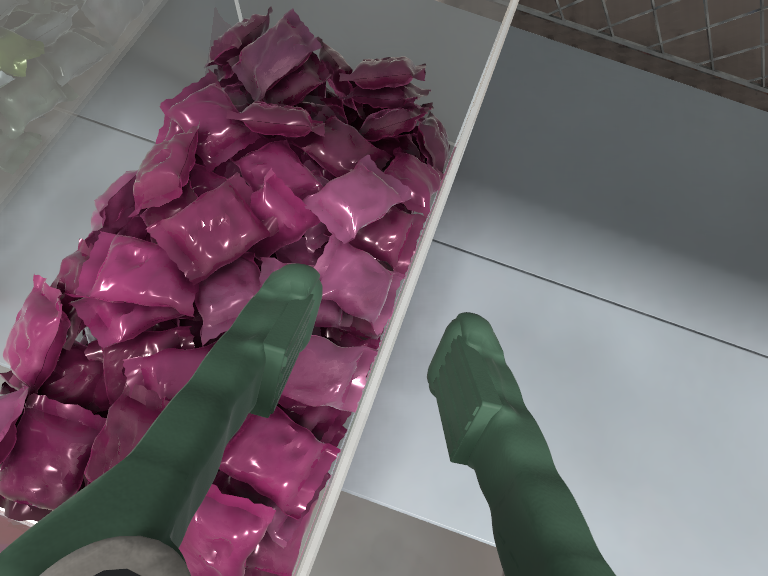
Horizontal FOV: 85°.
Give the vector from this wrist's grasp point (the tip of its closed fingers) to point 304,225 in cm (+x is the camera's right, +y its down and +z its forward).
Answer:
(-4.2, -4.8, 9.5)

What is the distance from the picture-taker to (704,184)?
0.359 meters

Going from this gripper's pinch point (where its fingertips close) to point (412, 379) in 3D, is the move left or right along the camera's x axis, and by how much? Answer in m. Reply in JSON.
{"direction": "right", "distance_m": 0.021}

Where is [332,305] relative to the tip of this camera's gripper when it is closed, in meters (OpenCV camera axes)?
(-0.026, -0.004, 0.089)

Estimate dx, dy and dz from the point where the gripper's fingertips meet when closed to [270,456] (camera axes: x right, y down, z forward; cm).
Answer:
(-5.1, 6.4, 5.8)

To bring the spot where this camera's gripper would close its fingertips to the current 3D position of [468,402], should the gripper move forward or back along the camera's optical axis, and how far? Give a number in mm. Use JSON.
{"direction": "back", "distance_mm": 29}

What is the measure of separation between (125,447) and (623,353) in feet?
1.010

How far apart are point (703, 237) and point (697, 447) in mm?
168

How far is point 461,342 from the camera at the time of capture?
123 mm

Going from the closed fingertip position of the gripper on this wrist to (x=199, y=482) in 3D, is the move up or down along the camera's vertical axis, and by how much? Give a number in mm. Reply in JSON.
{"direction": "down", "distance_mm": 19}

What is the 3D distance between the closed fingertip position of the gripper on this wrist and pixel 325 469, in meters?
0.105

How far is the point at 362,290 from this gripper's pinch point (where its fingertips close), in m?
0.087

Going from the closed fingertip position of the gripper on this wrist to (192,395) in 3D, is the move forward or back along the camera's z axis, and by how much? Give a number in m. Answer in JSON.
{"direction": "back", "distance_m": 0.058}

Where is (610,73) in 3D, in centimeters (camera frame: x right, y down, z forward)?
(21.4, -20.3, 39.4)

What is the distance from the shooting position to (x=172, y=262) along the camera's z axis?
20.6cm

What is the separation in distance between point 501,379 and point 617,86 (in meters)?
0.395

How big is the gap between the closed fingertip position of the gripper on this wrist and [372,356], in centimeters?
7.6

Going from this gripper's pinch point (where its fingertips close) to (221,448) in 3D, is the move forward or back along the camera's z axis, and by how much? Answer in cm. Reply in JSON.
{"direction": "back", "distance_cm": 5.7}

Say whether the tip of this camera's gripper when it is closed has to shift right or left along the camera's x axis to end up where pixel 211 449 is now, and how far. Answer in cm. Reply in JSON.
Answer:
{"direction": "left", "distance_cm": 2.7}

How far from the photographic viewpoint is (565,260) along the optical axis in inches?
12.60
